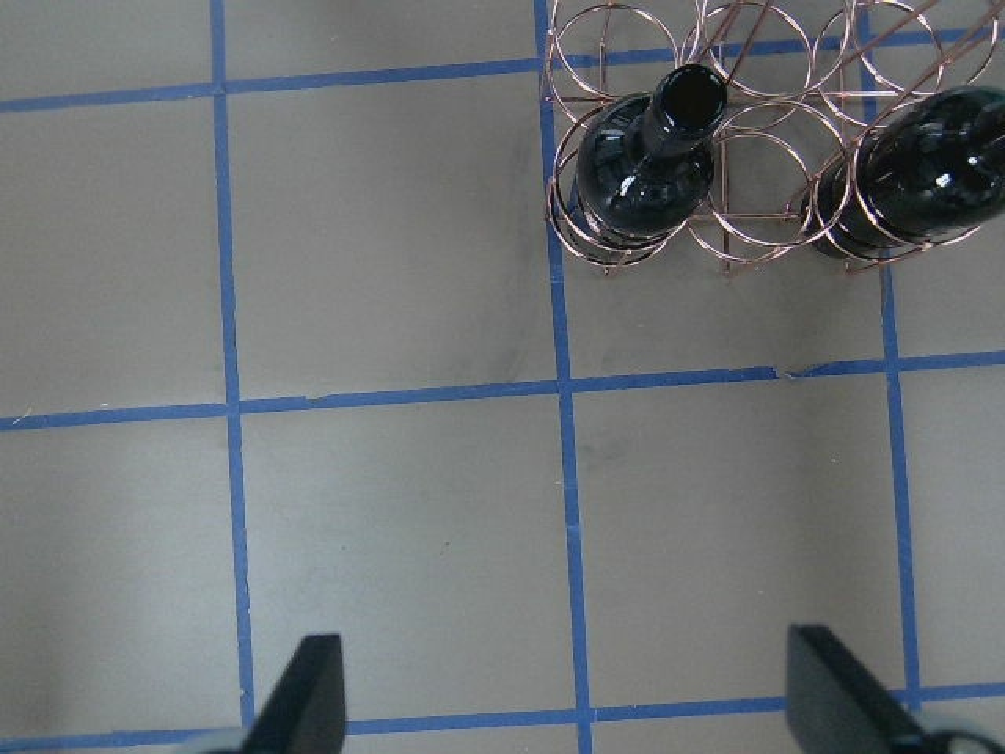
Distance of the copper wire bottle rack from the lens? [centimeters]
Roughly 53.0 centimetres.

